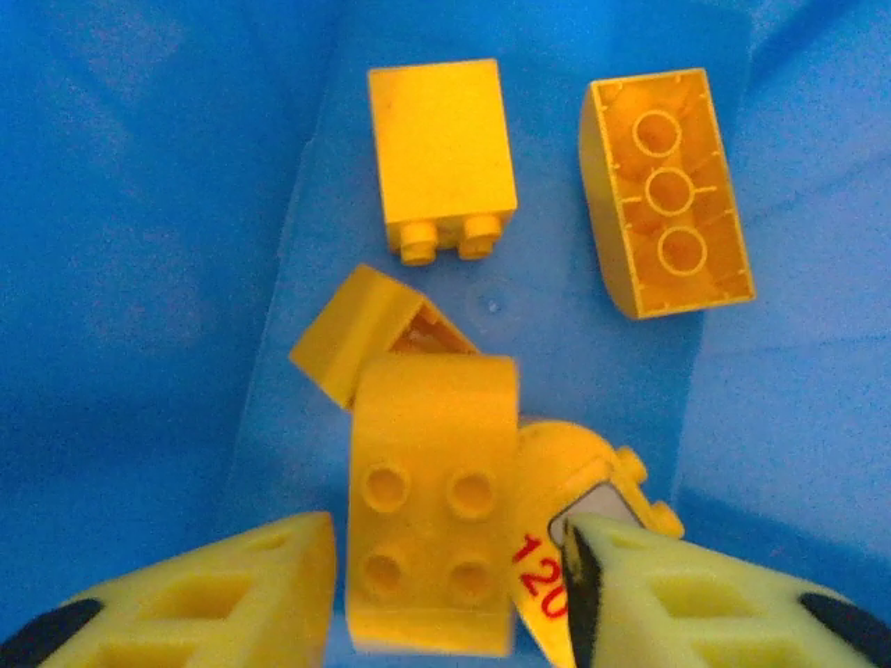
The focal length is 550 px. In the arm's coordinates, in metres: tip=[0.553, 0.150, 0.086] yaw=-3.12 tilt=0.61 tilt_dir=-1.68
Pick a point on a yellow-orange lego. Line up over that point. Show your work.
Yellow-orange lego: at (435, 416)
Going straight down, the gripper lands at: (447, 542)
Gap right in the image ~ -0.004 m
Gap up in the image ~ 0.021 m
Image right, in the arm's axes = (cos(yaw), sin(yaw)) = (cos(-3.12), sin(-3.12)) = (-1.000, -0.022)
Image up, in the arm's axes = (-sin(yaw), cos(yaw)) = (0.022, -1.000)
Move = gap right * image right + gap up * image up = -0.004 * (-1.000, -0.022) + 0.021 * (0.022, -1.000) = (0.004, -0.021) m
Target = tip + move = (0.553, 0.150) + (0.004, -0.021) = (0.557, 0.129) m
Distance to move = sqrt(0.004**2 + (-0.021)**2) = 0.021 m
Lined up before the move (within 0.02 m)? 0.021 >= 0.02, so no
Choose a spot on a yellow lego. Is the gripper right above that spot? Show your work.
Yellow lego: at (650, 149)
Going straight down, the gripper lands at: (447, 542)
Gap right in the image ~ 0.059 m
Gap up in the image ~ 0.092 m
Image right, in the arm's axes = (cos(yaw), sin(yaw)) = (cos(-3.12), sin(-3.12)) = (-1.000, -0.022)
Image up, in the arm's axes = (-sin(yaw), cos(yaw)) = (0.022, -1.000)
Move = gap right * image right + gap up * image up = 0.059 * (-1.000, -0.022) + 0.092 * (0.022, -1.000) = (-0.057, -0.093) m
Target = tip + move = (0.553, 0.150) + (-0.057, -0.093) = (0.496, 0.057) m
Distance to move = sqrt((-0.057)**2 + (-0.093)**2) = 0.109 m
Lined up (within 0.02 m)? 0.109 >= 0.02, so no
